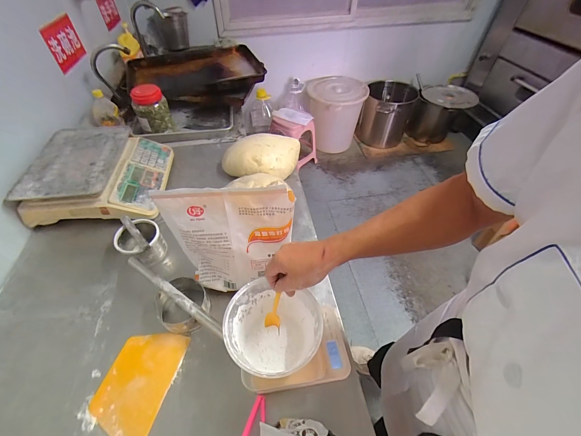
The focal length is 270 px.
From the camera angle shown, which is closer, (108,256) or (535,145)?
(535,145)

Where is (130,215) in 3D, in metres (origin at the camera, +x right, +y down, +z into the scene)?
(-0.463, -0.007, 0.756)

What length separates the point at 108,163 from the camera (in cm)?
81.5

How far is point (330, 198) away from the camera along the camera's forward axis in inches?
82.29

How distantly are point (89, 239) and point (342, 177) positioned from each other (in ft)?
6.220

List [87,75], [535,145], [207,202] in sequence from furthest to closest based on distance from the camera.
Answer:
[87,75], [207,202], [535,145]

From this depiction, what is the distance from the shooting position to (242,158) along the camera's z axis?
882 mm

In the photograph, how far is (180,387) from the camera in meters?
0.517

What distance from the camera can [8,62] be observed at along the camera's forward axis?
1.344 m

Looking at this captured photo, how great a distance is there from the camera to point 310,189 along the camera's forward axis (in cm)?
214.0

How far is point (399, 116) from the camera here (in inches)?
100.96

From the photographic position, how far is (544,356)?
0.730ft

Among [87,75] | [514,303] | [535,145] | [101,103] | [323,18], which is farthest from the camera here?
[323,18]

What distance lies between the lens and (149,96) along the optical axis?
1063mm

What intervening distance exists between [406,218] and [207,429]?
515 millimetres

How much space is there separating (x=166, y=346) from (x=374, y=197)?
75.51 inches

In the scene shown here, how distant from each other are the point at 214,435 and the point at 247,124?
7.882ft

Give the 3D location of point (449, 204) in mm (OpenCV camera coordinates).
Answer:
(234, -20, 407)

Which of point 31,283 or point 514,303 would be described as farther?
point 31,283

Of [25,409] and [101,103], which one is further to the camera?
[101,103]

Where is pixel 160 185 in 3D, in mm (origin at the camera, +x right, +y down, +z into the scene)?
(-424, -104, 857)

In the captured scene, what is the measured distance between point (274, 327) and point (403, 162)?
2412mm

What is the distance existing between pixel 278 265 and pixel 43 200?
0.728 meters
